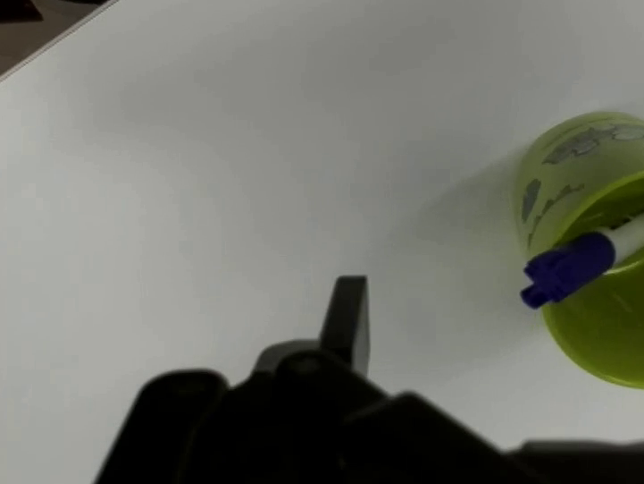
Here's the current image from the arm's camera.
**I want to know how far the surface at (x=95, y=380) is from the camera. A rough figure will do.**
About 15 inches from the camera.

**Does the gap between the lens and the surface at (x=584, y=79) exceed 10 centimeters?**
Yes.

